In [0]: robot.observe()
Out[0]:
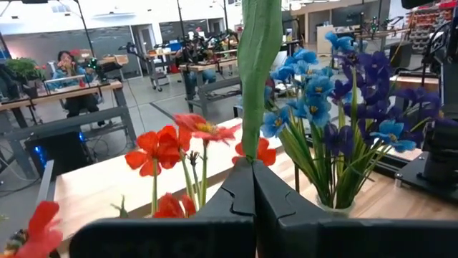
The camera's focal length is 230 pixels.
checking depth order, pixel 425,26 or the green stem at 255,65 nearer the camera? The green stem at 255,65
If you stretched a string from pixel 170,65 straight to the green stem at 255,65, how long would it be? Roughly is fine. About 5.5 m
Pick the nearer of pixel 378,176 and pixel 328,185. Pixel 328,185
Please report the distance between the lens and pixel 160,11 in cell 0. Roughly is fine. About 4.6 m
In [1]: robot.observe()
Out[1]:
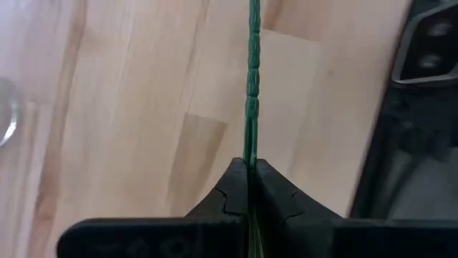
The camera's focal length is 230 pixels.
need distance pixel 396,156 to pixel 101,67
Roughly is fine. About 0.2 m
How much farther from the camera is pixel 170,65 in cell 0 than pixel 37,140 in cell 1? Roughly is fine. 5.1 m
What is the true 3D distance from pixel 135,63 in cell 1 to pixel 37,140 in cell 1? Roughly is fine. About 0.1 m
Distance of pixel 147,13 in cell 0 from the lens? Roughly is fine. About 4.6 m
